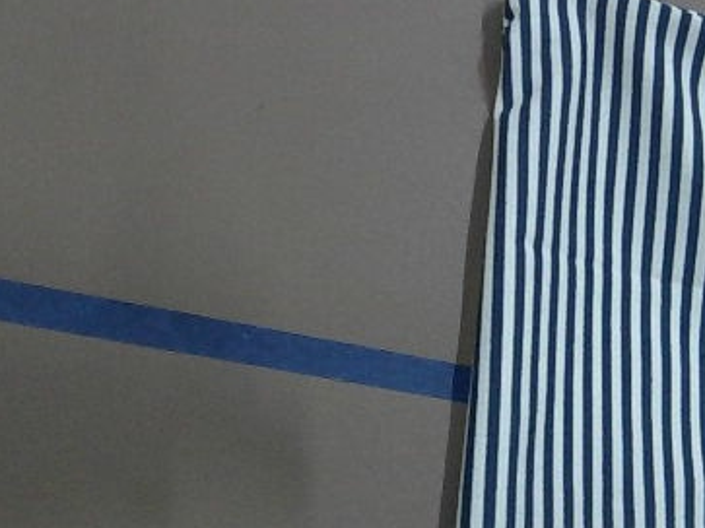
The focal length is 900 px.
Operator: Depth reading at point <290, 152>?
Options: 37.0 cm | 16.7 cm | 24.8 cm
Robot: 24.8 cm
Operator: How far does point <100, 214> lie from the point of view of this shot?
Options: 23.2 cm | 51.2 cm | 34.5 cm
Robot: 23.2 cm
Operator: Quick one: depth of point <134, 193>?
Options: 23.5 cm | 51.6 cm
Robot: 23.5 cm
